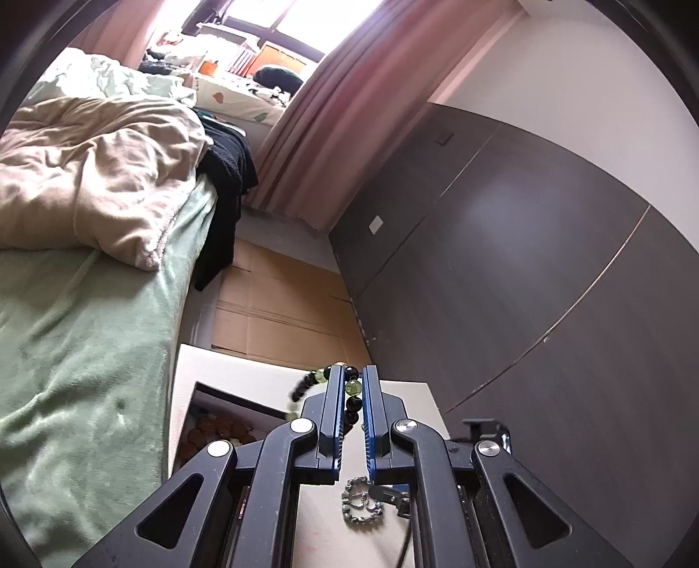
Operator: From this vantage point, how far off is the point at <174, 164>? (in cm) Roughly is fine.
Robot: The point at <174, 164> sits about 44 cm away.
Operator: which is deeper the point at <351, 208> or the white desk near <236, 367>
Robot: The point at <351, 208>, it's more distant.
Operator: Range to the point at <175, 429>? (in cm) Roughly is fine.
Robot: I'd say 21 cm.
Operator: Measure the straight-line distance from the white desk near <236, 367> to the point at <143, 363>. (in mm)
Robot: Around 120 mm.
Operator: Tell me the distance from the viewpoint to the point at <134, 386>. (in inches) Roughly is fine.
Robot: Estimated at 8 in.
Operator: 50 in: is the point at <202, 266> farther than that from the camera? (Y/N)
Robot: N.
